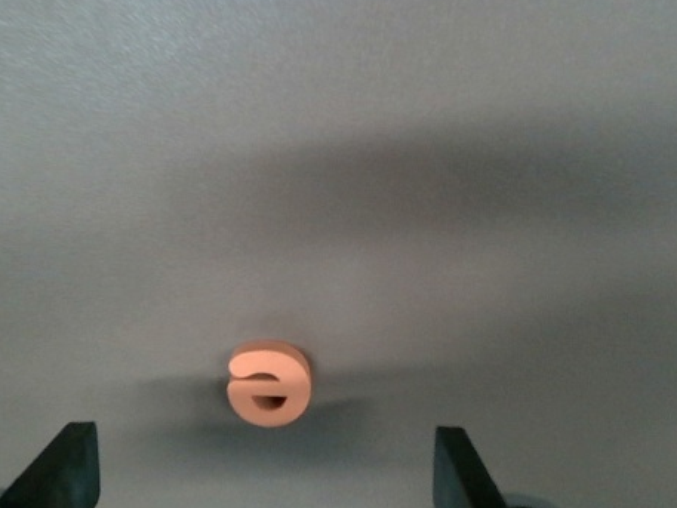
I'd like the distance from the camera to the spot at pixel <645, 185>. I need it in millimetres. Answer in JSON. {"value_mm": 164}
From where this photo was taken, how far away is the spot at pixel <402, 328>, in millimetres? Answer in JSON. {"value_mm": 175}
distance from camera to the spot at pixel <454, 240>, in millimetres? Answer in JSON. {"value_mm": 168}
